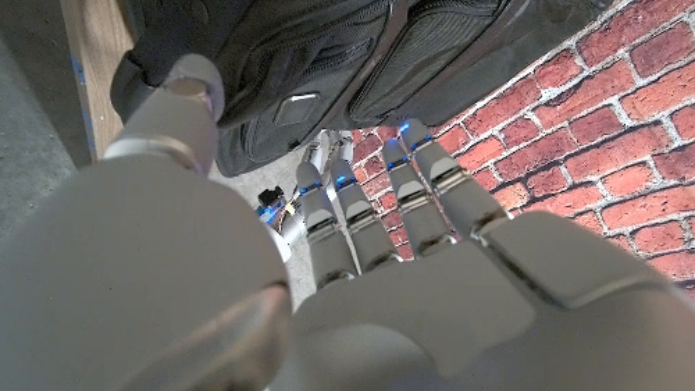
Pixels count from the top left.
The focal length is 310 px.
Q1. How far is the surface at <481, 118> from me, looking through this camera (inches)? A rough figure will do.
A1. Looks like 31 in.

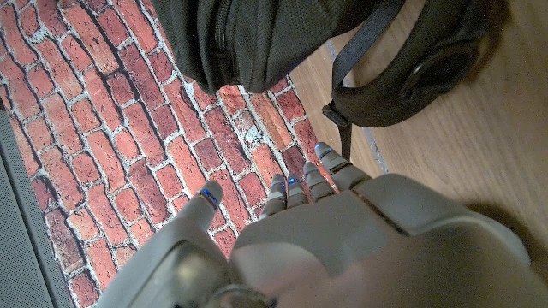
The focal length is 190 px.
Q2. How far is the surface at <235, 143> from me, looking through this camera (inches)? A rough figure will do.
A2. Looks like 22 in.

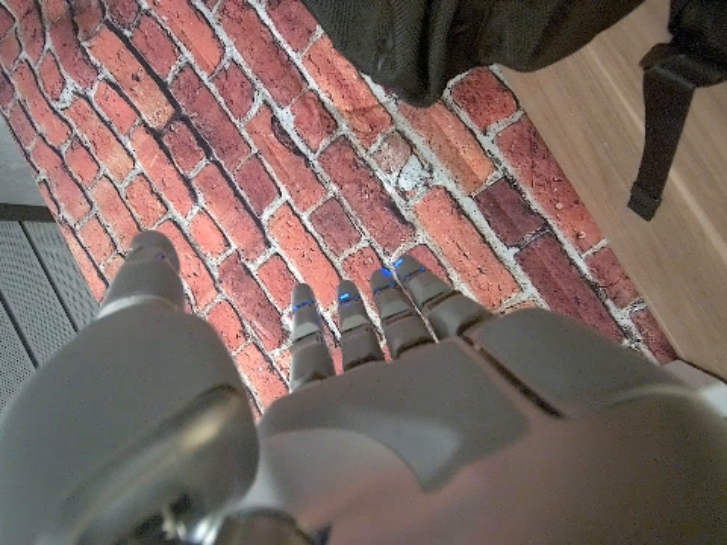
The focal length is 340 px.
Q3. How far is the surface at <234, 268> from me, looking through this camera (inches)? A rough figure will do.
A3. Looks like 24 in.

